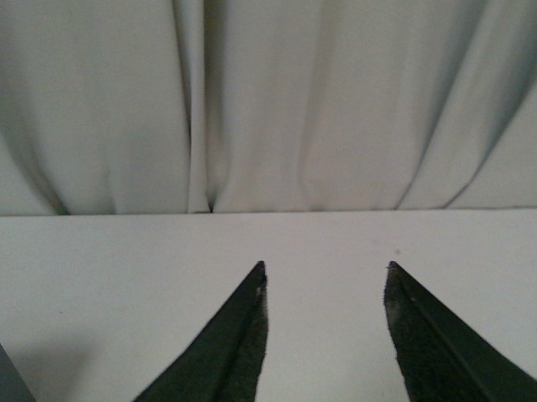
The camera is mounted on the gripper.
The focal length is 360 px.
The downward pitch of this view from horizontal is 33°.
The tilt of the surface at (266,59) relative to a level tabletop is 79°.
